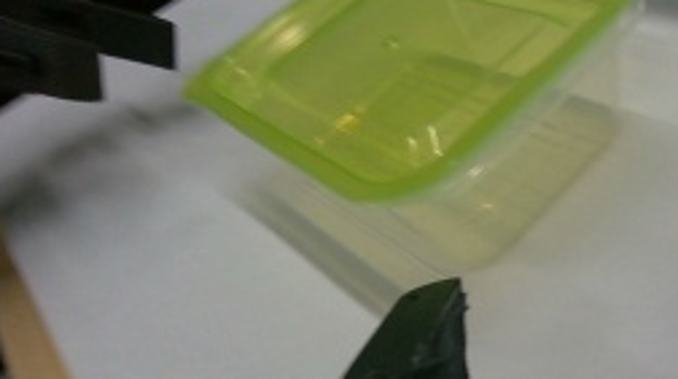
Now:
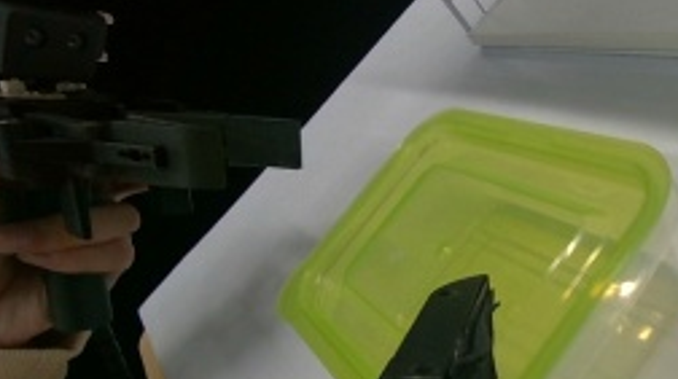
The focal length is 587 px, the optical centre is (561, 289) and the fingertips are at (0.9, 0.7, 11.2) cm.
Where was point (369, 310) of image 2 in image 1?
[300, 99]
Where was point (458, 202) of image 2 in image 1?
[407, 16]
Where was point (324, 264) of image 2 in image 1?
[248, 57]
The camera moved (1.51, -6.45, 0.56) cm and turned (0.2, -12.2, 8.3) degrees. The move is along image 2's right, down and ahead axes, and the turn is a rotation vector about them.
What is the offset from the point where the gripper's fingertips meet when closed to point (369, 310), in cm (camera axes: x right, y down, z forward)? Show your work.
Same point in image 1: (300, 99)
Lens distortion: small
Without the rotation = (300, 99) rotated by (-0.2, 12.2, -8.3) degrees = (416, 143)
Shift in y = 143 - 310 = -167 px
Pixels from centre = 143 - 289 = -146 px
Depth = (focal length × move down - pixels from centre × move ahead) / shift = (587 × (-6.45) - (-146) × 0.56) / (-167) = (-3786.15 - (-81.76)) / (-167) = -3704.39 / (-167) = 22.2 cm
Right of the camera = (x - centre x) × depth / focal length = (369 - 561) × 22.2 / 587 = -7.3 cm
Down from the camera = (y - centre y) × depth / focal length = (310 - 289) × 22.2 / 587 = 0.8 cm
Offset = (right, down, depth) - fingertips = (-7.3, 0.8, 22.2) - (0.9, 0.7, 11.2) = (-8.2, 0.1, 11.0) cm
If I closed now, would that point be between the fingertips? no
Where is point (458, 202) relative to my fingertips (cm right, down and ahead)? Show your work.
Same point in image 1: (407, 16)
Lens distortion: small
Without the rotation = (407, 16) rotated by (-0.2, 12.2, -8.3) degrees = (499, 44)
Shift in y = 44 - 202 = -158 px
Pixels from centre = 44 - 289 = -245 px
Depth = (focal length × move down - pixels from centre × move ahead) / shift = (587 × (-6.45) - (-245) × 0.56) / (-158) = (-3786.15 - (-137.2)) / (-158) = -3648.95 / (-158) = 23.1 cm
Right of the camera = (x - centre x) × depth / focal length = (458 - 561) × 23.1 / 587 = -4.1 cm
Down from the camera = (y - centre y) × depth / focal length = (202 - 289) × 23.1 / 587 = -3.4 cm
Offset = (right, down, depth) - fingertips = (-4.1, -3.4, 23.1) - (0.9, 0.7, 11.2) = (-5.0, -4.1, 11.9) cm
If I closed now, would that point be between the fingertips? no
